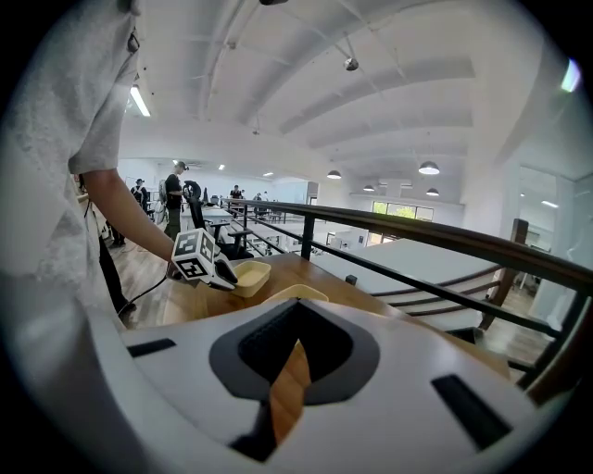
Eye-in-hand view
<question>Which is further off, the spot at column 316, row 210 or the spot at column 221, row 115? Return JSON.</question>
<answer>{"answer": "spot at column 221, row 115"}</answer>
<question>How far away from the viewer does the spot at column 193, row 260 sit in m? Return JSON.</question>
<answer>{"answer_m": 0.23}</answer>
<question>Looking at this photo, what's the depth of the spot at column 286, row 180 in m? Return JSON.</question>
<answer>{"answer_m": 6.11}</answer>
<question>What depth does the camera see the spot at column 303, row 175 at in m? Return JSON.</question>
<answer>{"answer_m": 5.66}</answer>
<question>depth of the spot at column 271, row 104
Answer in m. Return JSON.</question>
<answer>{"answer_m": 3.10}</answer>
